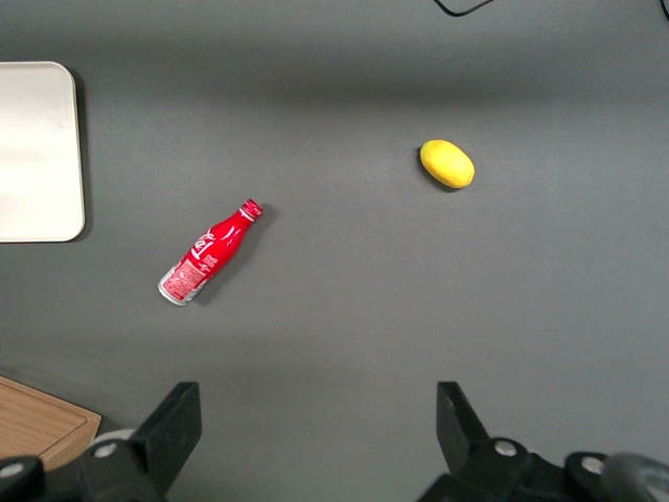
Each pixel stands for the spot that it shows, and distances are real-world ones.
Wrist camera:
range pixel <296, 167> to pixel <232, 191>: 3.8 in
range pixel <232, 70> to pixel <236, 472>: 23.1 in
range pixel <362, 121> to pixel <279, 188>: 5.8 in
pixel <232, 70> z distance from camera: 22.2 in
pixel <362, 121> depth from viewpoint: 22.6 in
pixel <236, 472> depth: 25.0 in
